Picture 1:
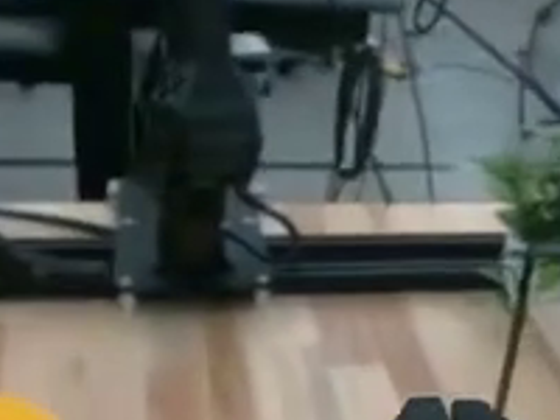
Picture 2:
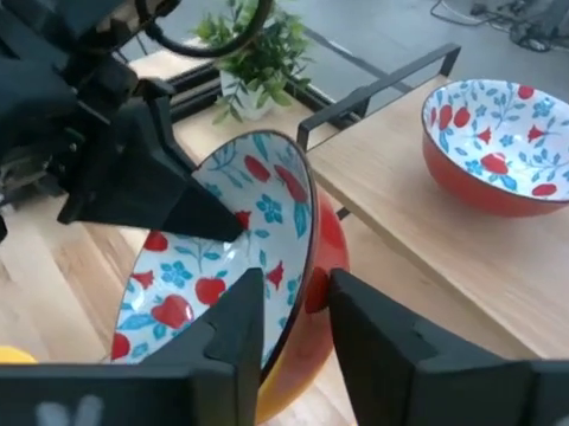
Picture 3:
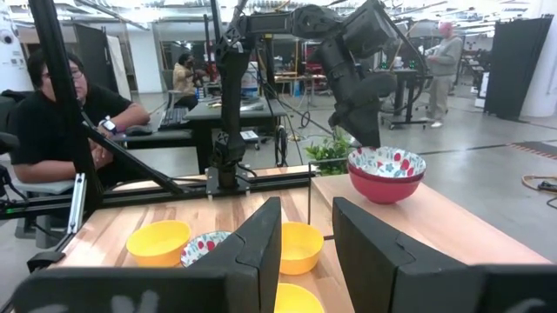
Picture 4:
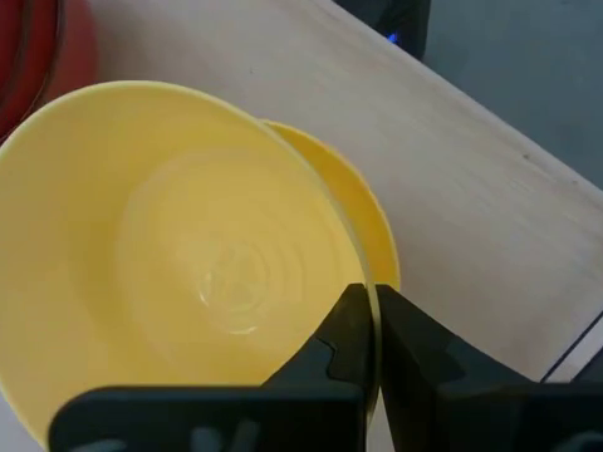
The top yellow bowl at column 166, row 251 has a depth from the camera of 15.0 cm.
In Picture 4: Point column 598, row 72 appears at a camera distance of 99.4 cm.
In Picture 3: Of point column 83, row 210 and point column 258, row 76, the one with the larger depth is point column 258, row 76.
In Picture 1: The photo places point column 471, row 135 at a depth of 314.5 cm.
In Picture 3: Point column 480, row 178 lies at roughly 291.6 cm from the camera.
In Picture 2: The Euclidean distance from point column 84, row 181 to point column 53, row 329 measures 27.2 cm.
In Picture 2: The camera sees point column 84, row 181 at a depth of 15.0 cm.
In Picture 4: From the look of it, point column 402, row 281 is 18.2 cm from the camera.
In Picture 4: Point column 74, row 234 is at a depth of 14.5 cm.
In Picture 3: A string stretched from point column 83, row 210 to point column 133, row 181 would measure 24.6 cm.
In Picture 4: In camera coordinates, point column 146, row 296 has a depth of 15.3 cm.
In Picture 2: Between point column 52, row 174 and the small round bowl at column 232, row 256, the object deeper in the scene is the small round bowl at column 232, row 256.
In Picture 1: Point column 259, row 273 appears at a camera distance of 74.5 cm.
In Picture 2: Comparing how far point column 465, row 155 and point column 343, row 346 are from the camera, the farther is point column 465, row 155.
